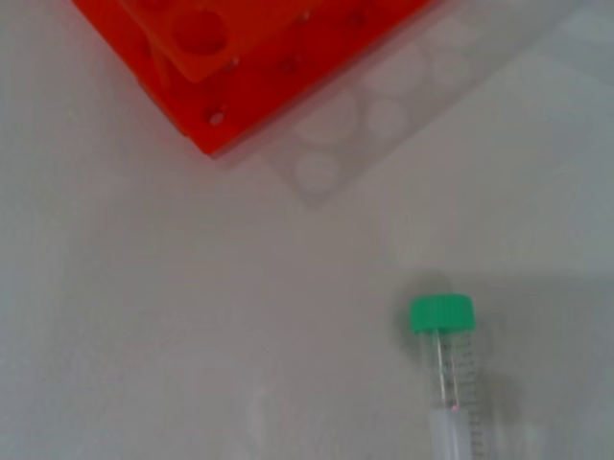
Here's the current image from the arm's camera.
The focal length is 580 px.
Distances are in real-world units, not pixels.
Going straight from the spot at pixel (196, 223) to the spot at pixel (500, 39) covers 15 cm.
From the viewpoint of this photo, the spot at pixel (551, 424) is 20 cm away.
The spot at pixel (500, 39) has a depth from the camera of 25 cm.
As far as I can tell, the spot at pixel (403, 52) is 25 cm from the camera.
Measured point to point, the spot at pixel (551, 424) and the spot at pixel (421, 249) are 7 cm apart.
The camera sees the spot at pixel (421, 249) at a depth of 22 cm.
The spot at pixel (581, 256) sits 22 cm from the camera.
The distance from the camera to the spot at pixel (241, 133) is 22 cm.
